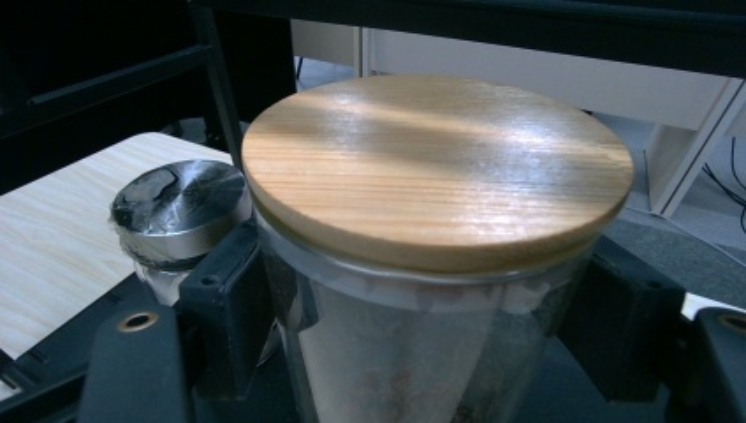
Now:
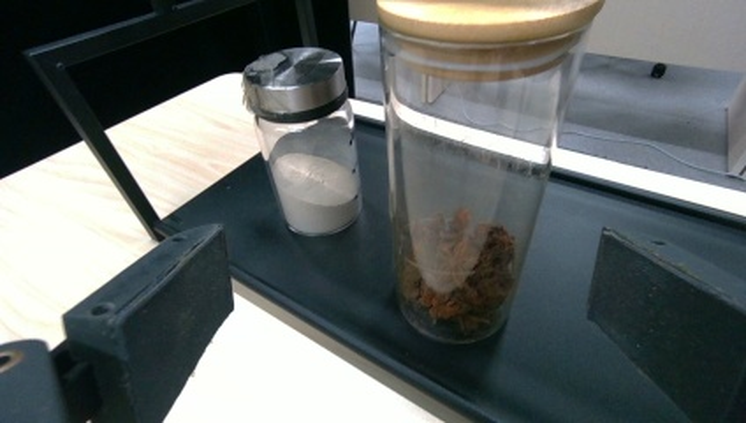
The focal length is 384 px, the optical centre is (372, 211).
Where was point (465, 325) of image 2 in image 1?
out of view
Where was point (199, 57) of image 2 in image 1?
[127, 93]
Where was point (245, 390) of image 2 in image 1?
out of view
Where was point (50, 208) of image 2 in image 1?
out of view
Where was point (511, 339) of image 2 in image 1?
out of view
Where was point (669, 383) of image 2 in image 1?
on the gripper
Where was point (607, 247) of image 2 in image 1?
on the gripper
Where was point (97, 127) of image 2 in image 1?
out of view
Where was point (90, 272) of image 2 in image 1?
out of view
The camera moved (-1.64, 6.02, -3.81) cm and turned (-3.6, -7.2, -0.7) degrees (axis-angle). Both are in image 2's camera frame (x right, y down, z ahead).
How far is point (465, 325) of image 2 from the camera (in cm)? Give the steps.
Match in image 1: out of view, so can't triangulate
Depth by eye ≈ 18.9 cm
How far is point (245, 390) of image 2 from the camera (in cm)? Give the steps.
Match in image 1: out of view, so can't triangulate
Depth by eye ≈ 19.5 cm
